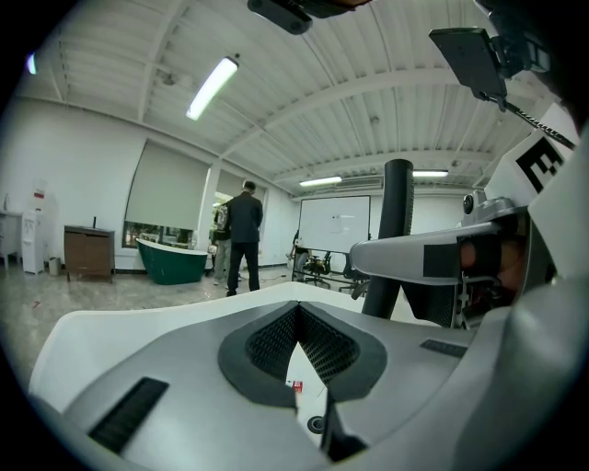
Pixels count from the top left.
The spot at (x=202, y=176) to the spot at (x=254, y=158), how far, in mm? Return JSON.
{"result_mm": 1332}
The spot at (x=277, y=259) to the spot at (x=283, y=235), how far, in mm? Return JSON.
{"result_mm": 883}
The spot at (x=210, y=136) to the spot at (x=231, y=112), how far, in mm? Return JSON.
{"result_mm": 906}
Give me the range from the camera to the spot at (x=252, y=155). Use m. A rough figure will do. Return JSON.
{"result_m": 3.05}
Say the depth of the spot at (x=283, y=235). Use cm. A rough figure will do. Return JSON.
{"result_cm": 480}
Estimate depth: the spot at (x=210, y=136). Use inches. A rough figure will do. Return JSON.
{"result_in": 89}
